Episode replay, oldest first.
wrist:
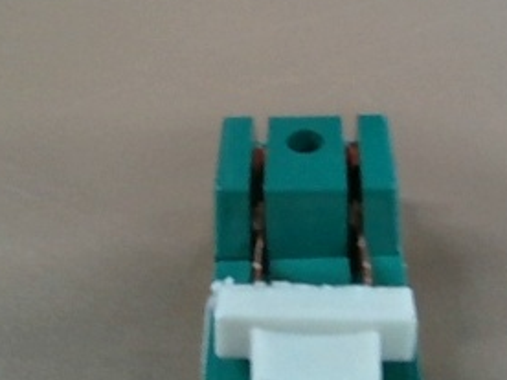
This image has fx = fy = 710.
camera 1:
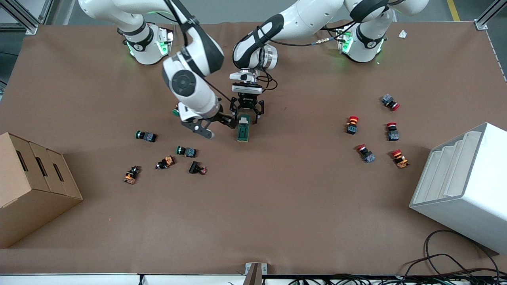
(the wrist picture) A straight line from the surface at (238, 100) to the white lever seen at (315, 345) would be 15.0 cm long.
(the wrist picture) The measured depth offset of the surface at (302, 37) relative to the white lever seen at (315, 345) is 16.5 cm.
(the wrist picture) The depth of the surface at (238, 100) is 26.4 cm.
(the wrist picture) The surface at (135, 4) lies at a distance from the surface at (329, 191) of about 19.9 cm.
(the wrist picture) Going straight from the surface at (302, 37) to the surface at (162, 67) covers 5.8 cm.
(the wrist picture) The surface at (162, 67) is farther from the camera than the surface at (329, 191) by 12.8 cm.
